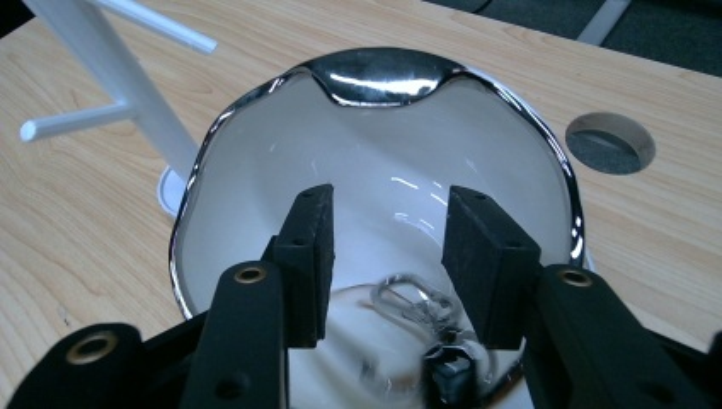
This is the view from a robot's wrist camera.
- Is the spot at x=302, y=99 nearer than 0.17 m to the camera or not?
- Yes
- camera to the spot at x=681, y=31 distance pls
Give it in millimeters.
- 1153 mm
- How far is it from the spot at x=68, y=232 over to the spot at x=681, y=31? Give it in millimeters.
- 1606 mm
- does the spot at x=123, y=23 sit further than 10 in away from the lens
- Yes
